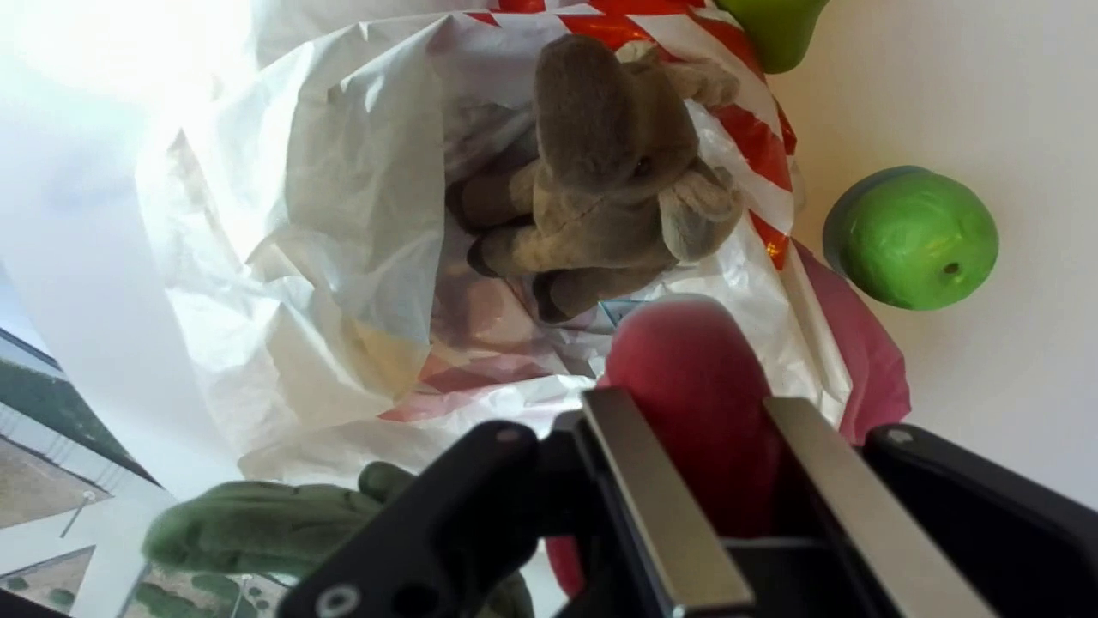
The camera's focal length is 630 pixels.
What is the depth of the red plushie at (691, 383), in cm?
13.8
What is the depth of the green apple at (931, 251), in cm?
35.2
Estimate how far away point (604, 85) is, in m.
0.225
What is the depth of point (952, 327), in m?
0.462
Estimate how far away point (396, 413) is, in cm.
38.1
